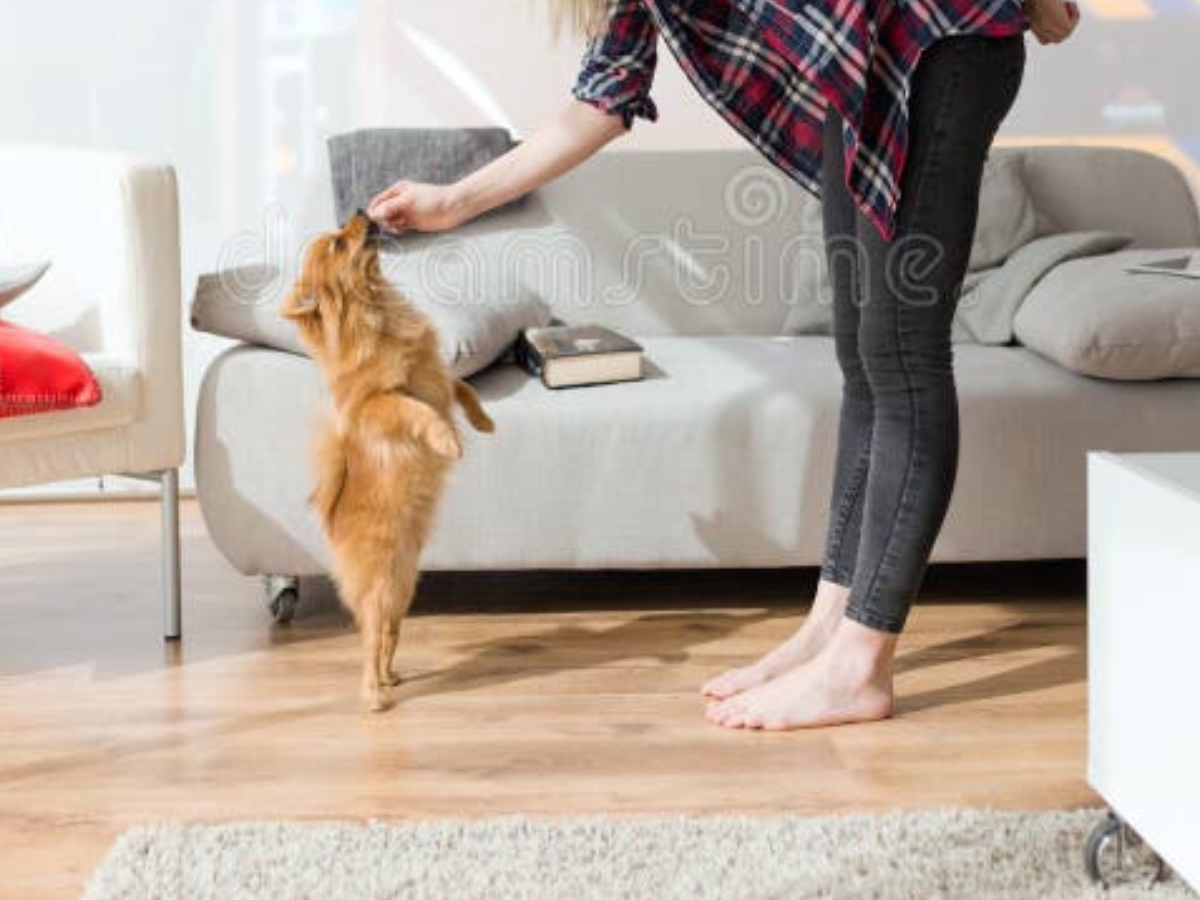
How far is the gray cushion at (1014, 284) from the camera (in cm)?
300.8
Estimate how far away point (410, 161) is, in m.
3.150
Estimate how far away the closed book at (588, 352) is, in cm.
270.1
